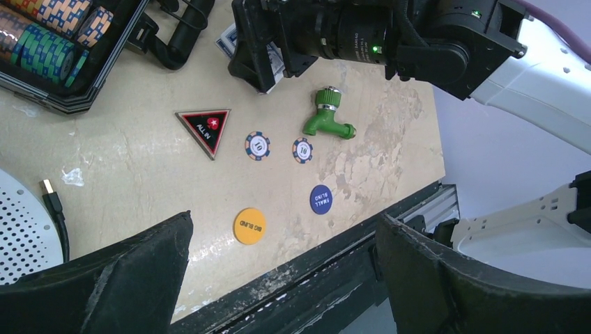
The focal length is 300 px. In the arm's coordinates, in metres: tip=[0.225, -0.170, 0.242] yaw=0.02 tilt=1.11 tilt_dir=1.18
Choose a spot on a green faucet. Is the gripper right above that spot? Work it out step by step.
Green faucet: pixel (320, 123)
Spot straight below the gripper: (157, 211)
Offset right in the picture ~ 0.226 m
Offset up in the picture ~ 0.135 m
Picture right, in the arm's axes = (cos(yaw), sin(yaw)) = (cos(0.02), sin(0.02)) = (1.000, 0.020)
Picture up, in the arm's axes = (-sin(yaw), cos(yaw)) = (-0.020, 1.000)
Move = offset right * picture right + offset up * picture up = 0.226 * (1.000, 0.020) + 0.135 * (-0.020, 1.000) = (0.223, 0.140) m
New position = tip + move = (0.225, -0.170) + (0.223, 0.140) = (0.448, -0.030) m
Distance to move = sqrt(0.223**2 + 0.140**2) = 0.263 m
Lined up (within 0.02 m)? 0.263 >= 0.02, so no
